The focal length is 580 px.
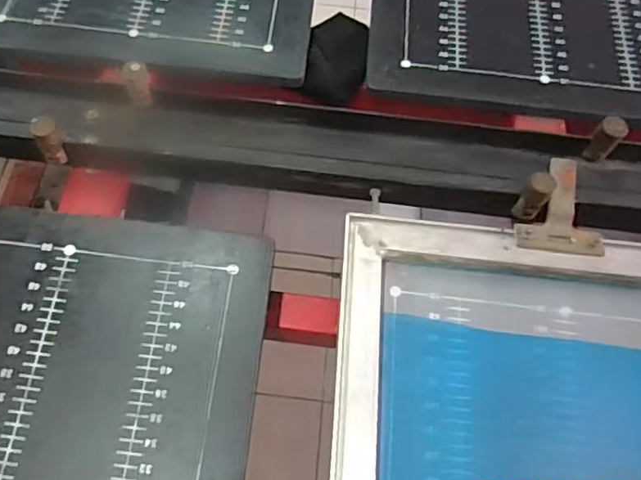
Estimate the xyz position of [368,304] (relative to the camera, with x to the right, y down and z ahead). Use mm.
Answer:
(41, 56, 529)

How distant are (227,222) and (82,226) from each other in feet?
3.004

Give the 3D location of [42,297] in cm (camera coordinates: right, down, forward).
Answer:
(-25.9, 5.2, 52.9)

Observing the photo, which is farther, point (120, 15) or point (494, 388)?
point (120, 15)

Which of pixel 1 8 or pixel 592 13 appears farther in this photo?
pixel 592 13

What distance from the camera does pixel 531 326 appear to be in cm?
56.1

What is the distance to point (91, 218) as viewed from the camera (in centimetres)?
57.0

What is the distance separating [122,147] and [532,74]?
464 millimetres

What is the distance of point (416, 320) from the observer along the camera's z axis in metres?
0.555

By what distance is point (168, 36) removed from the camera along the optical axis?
2.168 feet

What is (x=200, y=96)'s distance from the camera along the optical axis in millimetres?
638

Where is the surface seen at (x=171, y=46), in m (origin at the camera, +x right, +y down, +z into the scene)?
(-0.175, -0.227, 0.658)

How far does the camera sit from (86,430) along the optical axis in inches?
19.29

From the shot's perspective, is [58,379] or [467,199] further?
[467,199]

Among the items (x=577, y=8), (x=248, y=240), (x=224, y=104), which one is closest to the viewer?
(x=248, y=240)

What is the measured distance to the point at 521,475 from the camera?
509mm

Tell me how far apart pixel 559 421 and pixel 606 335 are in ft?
0.298

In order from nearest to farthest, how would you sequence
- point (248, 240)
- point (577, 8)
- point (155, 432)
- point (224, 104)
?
point (155, 432) → point (248, 240) → point (224, 104) → point (577, 8)

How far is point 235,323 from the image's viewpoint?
0.534 m

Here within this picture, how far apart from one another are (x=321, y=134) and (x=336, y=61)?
11.2 centimetres

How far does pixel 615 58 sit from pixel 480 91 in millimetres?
172

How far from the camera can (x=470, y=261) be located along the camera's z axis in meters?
0.561

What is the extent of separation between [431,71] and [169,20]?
12.32 inches
